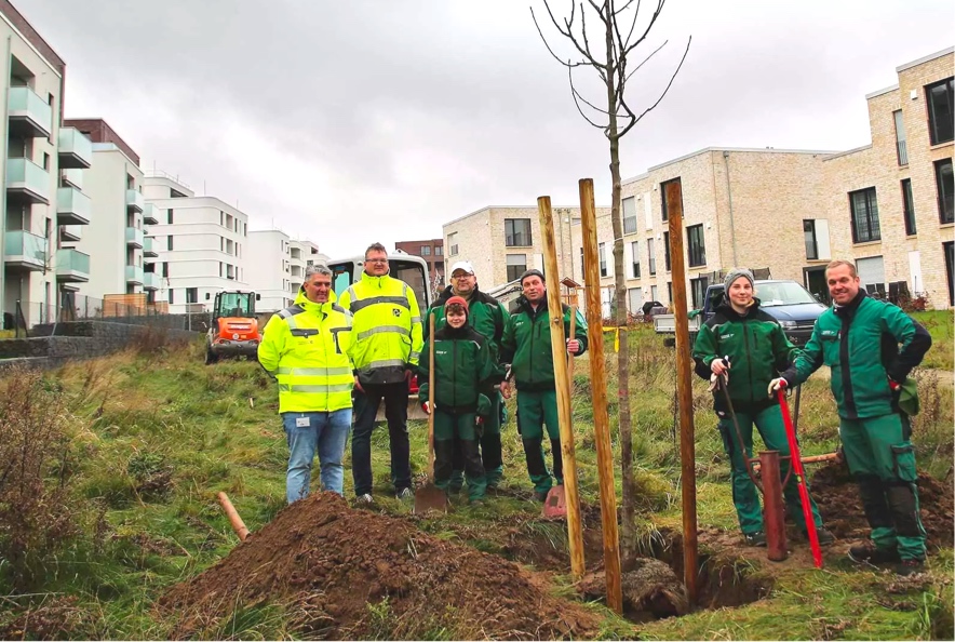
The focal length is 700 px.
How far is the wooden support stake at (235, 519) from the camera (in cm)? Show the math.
Endpoints: (219, 491), (246, 539)
True size ≈ 37.9 cm
Apparent size = √((246 − 219)² + (539 − 491)²) = 55 px
Depth = focal length × true size / apparent size = 700 × 37.9 / 55 = 482.4 cm
